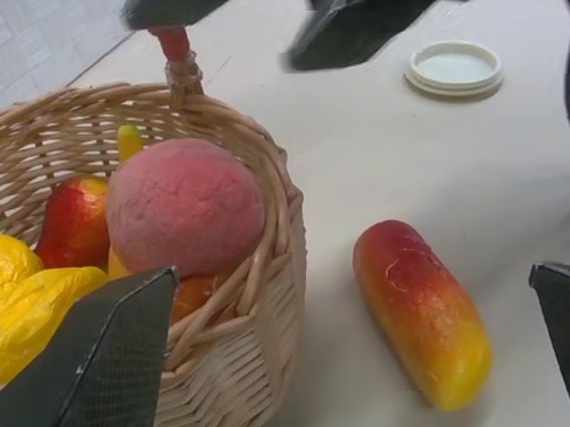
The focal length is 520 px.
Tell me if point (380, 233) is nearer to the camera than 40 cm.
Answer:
Yes.
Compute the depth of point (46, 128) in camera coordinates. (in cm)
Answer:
29.7 cm.
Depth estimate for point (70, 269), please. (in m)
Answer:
0.255 m.
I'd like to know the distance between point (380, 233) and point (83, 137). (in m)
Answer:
0.181 m.
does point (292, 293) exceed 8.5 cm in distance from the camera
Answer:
Yes.
